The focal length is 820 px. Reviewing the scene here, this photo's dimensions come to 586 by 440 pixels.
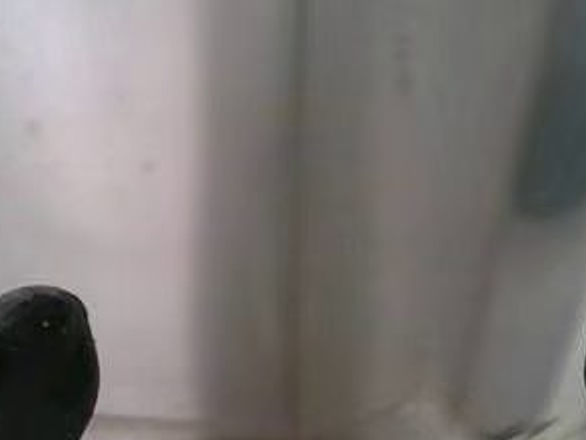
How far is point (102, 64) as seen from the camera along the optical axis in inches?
24.21

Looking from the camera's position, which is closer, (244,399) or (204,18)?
(204,18)

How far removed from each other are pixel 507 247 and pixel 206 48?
0.492m

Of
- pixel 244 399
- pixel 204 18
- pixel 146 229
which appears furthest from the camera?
pixel 244 399

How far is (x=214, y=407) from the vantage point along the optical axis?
0.868 m

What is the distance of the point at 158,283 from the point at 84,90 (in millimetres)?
207

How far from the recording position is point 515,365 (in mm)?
157

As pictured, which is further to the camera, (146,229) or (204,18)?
(146,229)

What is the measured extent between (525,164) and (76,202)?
61.1 cm

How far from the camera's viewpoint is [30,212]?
0.707 m

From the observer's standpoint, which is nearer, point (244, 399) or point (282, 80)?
point (282, 80)

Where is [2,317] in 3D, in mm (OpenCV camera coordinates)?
(-31, 10, 86)

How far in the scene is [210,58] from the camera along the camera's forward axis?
60.8cm

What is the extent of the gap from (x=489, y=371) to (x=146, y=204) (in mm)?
566

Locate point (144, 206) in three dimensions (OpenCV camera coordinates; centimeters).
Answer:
(-12.7, -1.1, 69.9)

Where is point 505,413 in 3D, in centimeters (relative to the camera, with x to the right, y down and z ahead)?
(4.4, 4.0, 16.5)

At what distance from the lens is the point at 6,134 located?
65.6 centimetres

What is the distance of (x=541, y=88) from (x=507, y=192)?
2.0 centimetres

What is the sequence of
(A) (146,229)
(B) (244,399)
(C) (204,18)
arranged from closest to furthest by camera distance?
(C) (204,18)
(A) (146,229)
(B) (244,399)

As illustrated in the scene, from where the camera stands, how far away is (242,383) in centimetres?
84.1

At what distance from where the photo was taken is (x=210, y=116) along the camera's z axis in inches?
25.22

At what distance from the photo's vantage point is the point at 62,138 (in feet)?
2.157
